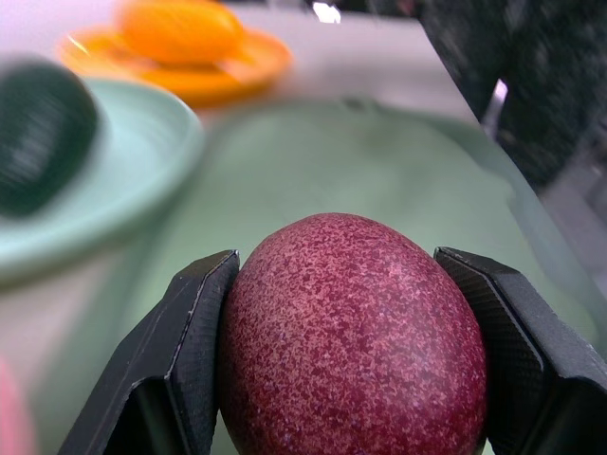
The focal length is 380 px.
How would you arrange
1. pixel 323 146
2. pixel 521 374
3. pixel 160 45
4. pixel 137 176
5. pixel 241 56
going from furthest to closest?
1. pixel 241 56
2. pixel 160 45
3. pixel 323 146
4. pixel 137 176
5. pixel 521 374

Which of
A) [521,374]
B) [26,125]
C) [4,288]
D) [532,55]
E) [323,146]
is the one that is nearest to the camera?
[521,374]

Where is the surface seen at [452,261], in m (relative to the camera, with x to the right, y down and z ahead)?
(0.036, 0.008, 0.089)

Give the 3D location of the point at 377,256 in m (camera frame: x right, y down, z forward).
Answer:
(0.014, 0.005, 0.073)

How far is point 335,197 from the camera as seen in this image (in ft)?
0.658

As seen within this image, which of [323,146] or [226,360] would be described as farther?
[323,146]

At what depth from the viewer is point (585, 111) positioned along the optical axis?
1.912 ft

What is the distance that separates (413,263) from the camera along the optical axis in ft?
0.246

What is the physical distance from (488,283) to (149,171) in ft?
0.587

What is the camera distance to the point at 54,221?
0.546 feet

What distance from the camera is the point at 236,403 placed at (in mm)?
67

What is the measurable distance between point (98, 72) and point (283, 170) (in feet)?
0.607

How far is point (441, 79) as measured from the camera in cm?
37.8

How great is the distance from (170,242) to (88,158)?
69mm

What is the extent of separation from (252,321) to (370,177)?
163 mm

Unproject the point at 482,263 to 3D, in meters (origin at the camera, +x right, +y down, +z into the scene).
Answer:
(0.039, 0.008, 0.081)

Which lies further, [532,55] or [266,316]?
[532,55]

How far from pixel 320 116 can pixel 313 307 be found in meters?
0.234

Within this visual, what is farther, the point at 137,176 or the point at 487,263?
the point at 137,176

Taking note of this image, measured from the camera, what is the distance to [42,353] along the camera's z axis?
122 millimetres

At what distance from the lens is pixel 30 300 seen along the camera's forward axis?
0.455ft

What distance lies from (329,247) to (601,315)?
0.144m

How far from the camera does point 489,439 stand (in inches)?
2.67
